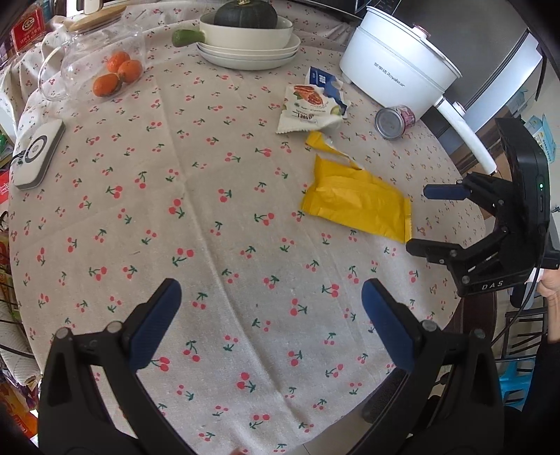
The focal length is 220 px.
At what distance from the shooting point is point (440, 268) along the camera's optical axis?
0.676 ft

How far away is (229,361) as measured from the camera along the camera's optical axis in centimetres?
13.4

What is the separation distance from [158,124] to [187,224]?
0.410ft

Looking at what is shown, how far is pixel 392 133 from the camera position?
273 mm

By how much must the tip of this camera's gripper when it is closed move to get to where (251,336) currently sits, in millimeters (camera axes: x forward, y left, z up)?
(14, 15, -52)

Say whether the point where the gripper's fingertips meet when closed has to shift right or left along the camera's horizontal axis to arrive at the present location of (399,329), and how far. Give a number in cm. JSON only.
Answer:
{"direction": "right", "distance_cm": 5.1}

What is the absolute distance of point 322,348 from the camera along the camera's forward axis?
0.15m

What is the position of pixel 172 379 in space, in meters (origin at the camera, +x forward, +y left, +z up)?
(0.115, 0.073, -0.118)

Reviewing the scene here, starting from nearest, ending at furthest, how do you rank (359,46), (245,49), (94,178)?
(94,178)
(245,49)
(359,46)

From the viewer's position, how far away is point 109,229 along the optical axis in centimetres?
14.5

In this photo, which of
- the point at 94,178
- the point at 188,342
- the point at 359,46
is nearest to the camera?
the point at 188,342

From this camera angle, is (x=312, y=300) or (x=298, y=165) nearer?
(x=312, y=300)

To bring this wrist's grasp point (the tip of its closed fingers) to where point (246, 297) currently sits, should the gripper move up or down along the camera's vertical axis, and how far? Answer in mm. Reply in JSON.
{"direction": "down", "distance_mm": 24}

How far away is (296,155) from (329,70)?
27.5 centimetres

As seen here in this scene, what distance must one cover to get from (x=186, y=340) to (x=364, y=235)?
0.631 ft

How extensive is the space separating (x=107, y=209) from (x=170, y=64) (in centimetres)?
25.1

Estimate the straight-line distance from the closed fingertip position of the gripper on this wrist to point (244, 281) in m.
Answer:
0.04

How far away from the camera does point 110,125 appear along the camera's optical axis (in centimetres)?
18.1

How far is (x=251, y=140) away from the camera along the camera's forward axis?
0.22 meters

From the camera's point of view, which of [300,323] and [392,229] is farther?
[392,229]

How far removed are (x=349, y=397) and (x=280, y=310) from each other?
0.11 m

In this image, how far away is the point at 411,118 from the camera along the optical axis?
10.54 inches

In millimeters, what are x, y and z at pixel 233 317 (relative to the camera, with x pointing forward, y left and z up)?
(148, 28, -73)

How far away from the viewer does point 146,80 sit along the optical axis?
0.22 metres

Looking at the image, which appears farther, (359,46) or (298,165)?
(359,46)

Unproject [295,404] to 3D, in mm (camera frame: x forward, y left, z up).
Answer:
(127, -20, -151)

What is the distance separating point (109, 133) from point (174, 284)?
20.1cm
